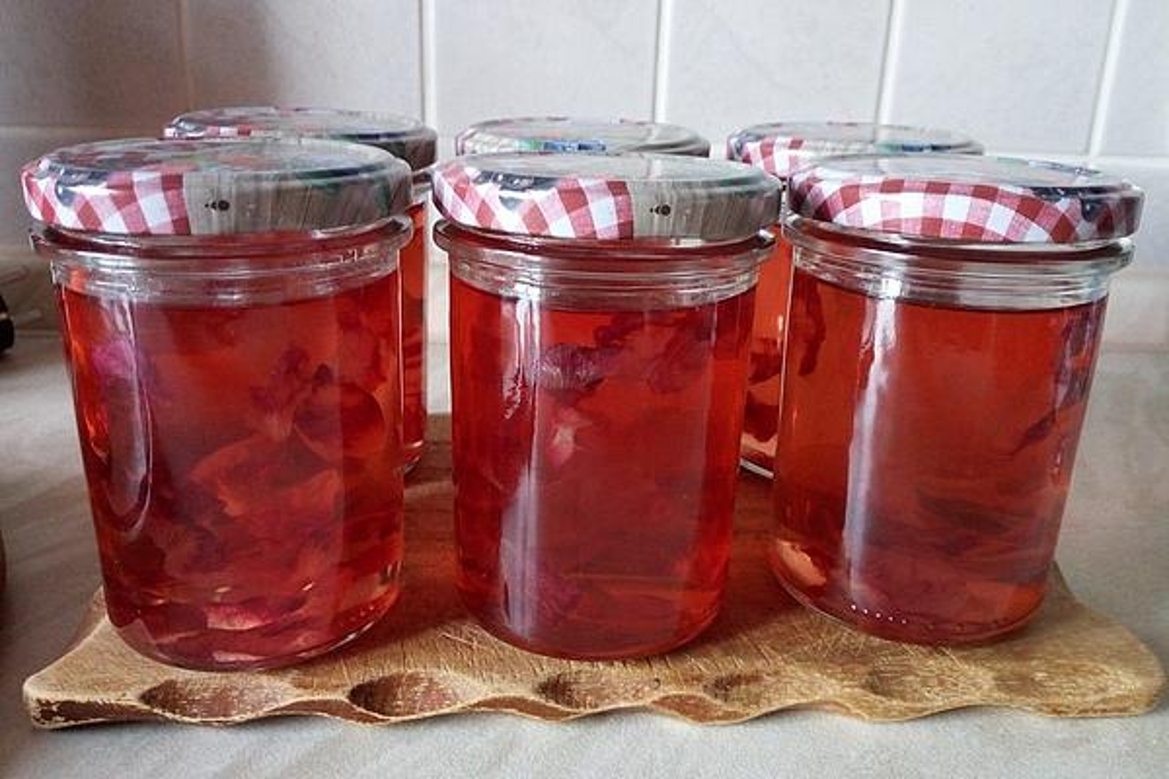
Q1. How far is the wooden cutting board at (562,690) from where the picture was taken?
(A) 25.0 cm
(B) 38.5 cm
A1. (B)

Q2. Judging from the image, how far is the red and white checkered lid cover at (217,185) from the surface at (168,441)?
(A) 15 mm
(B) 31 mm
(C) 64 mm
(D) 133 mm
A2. (C)

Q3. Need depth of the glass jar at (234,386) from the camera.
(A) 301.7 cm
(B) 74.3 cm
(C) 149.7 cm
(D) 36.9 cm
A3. (D)

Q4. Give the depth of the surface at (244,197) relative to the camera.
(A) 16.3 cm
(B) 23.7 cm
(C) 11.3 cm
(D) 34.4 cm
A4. (D)

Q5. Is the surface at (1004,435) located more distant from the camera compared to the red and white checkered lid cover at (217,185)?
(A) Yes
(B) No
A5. (A)

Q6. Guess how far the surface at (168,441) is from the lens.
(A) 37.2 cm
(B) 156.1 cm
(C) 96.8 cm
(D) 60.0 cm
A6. (A)

